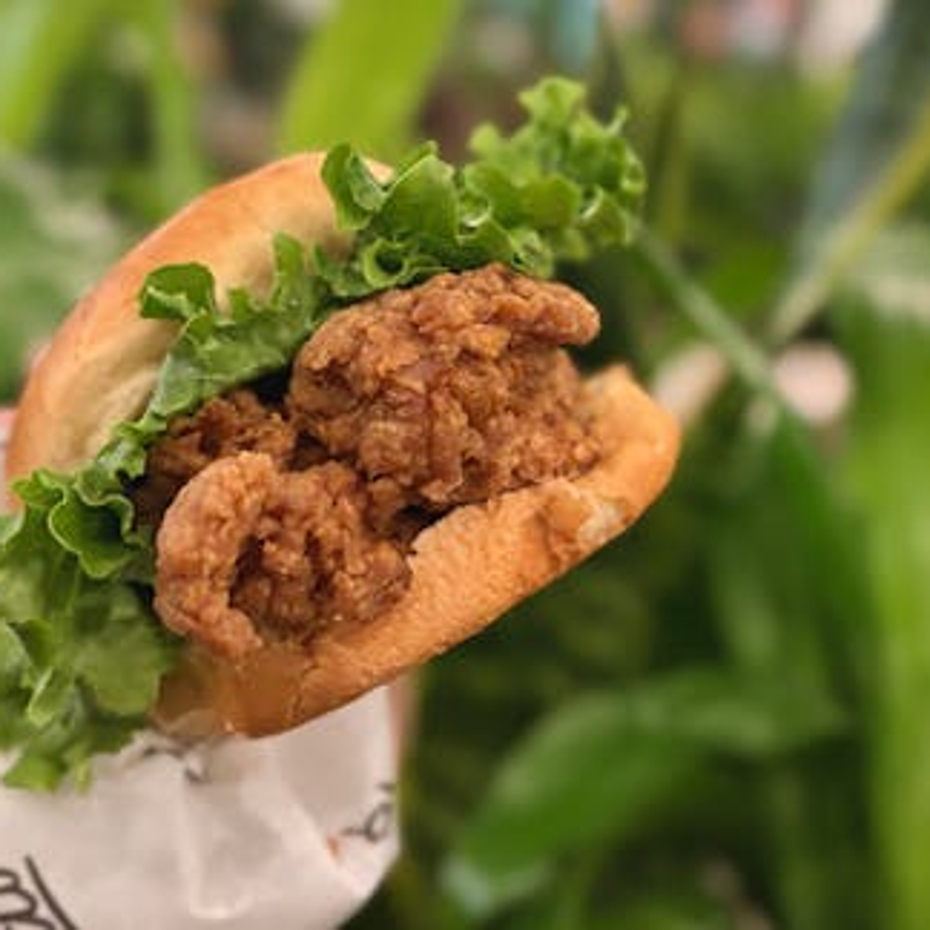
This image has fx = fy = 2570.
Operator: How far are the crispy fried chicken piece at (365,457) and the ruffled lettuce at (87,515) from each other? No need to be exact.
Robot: 5 cm
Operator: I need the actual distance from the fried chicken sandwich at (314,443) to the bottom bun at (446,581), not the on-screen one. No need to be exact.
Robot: 3 cm
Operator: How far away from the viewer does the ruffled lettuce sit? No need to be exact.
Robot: 42 cm
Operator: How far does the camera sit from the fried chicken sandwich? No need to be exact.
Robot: 43 cm
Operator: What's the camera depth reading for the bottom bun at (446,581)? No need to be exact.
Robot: 42 cm
